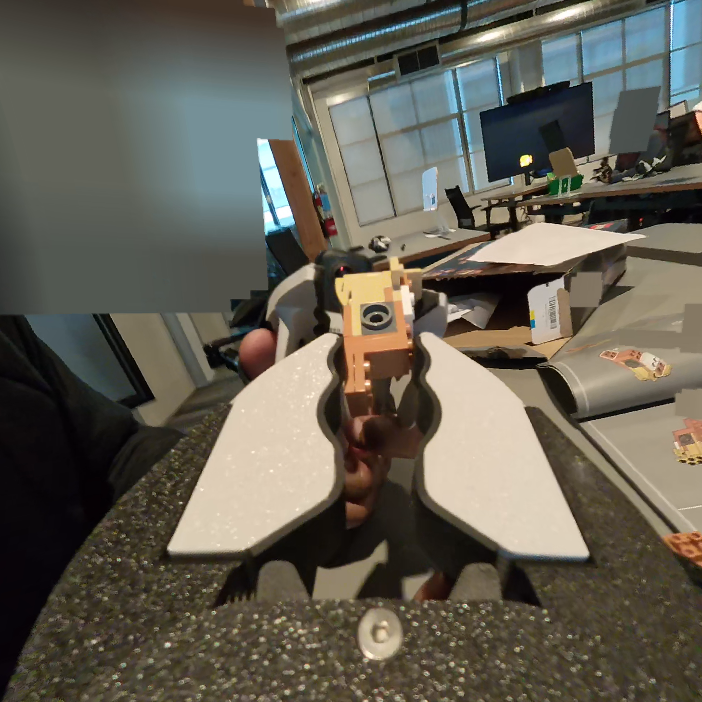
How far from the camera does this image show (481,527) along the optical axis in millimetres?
64

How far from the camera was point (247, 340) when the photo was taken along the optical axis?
7.97 inches

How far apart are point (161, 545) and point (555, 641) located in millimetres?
60

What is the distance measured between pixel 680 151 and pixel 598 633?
444.9cm

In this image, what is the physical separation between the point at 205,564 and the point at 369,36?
5.77 metres

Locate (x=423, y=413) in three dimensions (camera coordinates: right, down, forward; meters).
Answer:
(0.020, 0.017, 0.101)

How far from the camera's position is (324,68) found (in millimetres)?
4891

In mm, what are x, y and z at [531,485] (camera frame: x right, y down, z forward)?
(35, 26, 71)

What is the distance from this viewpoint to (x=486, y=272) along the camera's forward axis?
47.4cm

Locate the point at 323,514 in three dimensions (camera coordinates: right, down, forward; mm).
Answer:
(-5, 29, 69)

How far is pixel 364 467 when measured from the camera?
220 millimetres

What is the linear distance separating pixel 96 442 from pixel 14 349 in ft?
0.31

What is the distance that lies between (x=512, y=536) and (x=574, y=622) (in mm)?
14

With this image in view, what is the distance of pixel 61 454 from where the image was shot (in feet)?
0.89

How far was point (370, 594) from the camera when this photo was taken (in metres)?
0.20

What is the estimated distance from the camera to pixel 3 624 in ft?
0.65

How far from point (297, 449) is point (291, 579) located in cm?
2.8

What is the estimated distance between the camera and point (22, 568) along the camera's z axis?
0.22 meters
